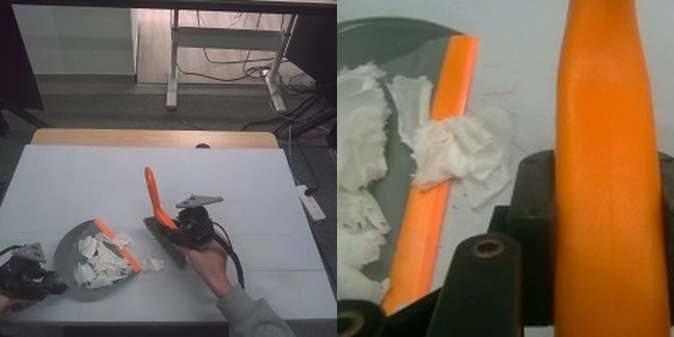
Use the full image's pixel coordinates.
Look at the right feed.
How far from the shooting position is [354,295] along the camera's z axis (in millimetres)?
188

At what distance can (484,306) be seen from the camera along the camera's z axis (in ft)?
0.192

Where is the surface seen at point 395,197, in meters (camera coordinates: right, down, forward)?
(-0.054, 0.014, 0.211)

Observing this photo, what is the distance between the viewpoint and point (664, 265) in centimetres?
7.7

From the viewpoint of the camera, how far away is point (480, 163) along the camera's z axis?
203mm

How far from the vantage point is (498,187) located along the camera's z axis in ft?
0.630

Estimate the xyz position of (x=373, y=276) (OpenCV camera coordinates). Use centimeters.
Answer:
(-5.9, 4.9, 19.1)

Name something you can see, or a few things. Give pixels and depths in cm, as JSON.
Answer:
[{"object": "orange brush handle", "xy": [611, 217], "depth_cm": 8.0}]

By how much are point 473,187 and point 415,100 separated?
7.6cm

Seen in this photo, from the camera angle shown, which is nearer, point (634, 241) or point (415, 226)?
point (634, 241)

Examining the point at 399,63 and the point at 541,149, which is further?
the point at 399,63

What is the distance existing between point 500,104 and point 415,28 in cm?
10.1

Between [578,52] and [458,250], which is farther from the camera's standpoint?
[578,52]

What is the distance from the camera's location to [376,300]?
18.4 cm

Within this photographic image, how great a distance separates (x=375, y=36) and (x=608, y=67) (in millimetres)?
227

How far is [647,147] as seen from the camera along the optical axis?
0.087m

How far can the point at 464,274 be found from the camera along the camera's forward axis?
0.217ft

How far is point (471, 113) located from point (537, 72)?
0.141 feet
